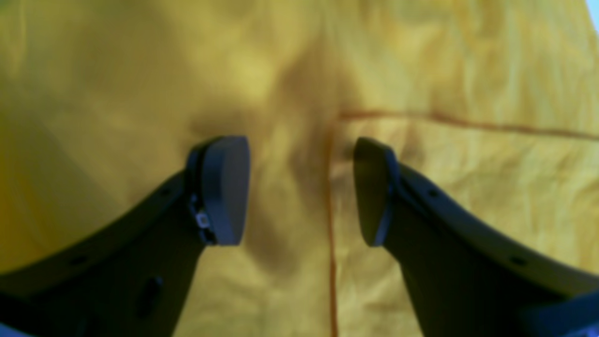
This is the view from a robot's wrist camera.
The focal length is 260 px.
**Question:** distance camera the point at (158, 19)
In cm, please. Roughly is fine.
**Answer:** Looks like 16 cm.

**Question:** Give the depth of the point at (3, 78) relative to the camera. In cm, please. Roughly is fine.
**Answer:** It's 15 cm away.

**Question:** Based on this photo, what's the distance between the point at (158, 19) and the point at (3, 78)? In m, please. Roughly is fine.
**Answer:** Roughly 0.10 m.

